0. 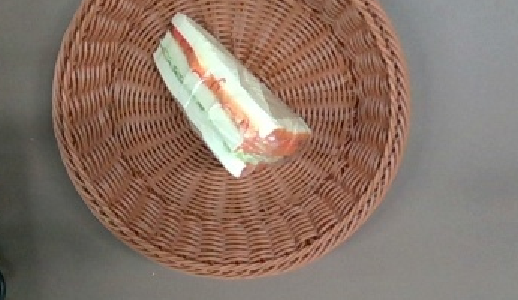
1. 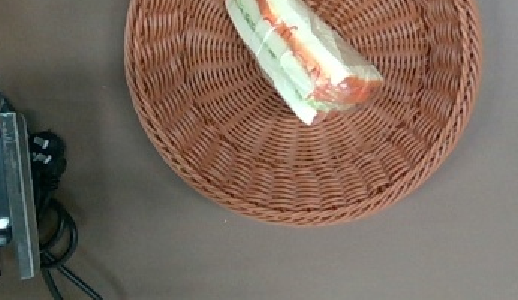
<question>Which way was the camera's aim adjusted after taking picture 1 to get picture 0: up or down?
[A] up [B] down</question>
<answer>[A] up</answer>
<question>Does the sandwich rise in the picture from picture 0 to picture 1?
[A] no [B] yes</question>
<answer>[B] yes</answer>
